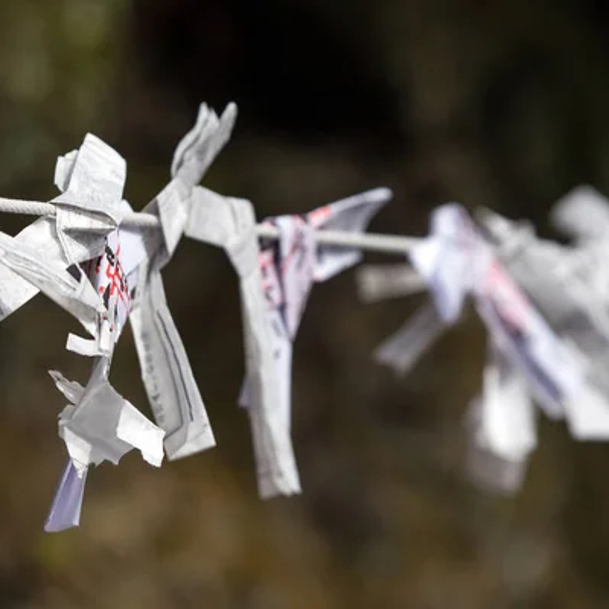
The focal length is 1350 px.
<question>Where along the depth axis is the paper tied to rope @ (154, 302), counting from the camera (cm)? Tell me briefly.</question>
<answer>Its depth is about 43.1 cm.</answer>
